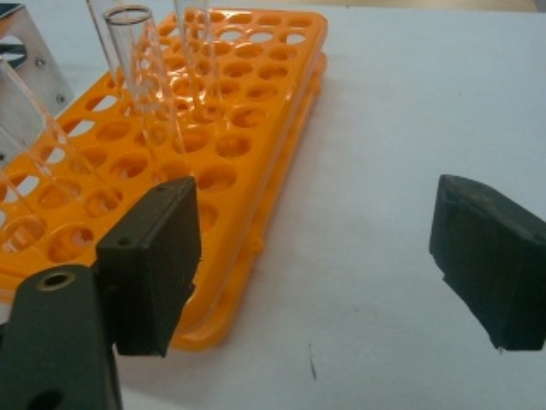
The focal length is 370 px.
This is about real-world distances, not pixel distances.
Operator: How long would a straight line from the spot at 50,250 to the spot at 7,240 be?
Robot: Estimated: 2.3 cm.
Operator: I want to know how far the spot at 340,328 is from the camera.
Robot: The camera is 16.5 cm from the spot at 340,328.
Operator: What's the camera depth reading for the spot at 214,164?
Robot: The depth is 17.0 cm.
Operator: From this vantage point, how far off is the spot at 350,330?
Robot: It's 16.4 cm away.
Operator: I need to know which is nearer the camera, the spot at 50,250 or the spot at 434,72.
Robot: The spot at 50,250, it seems.
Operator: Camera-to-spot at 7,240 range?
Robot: 15.6 cm or so.
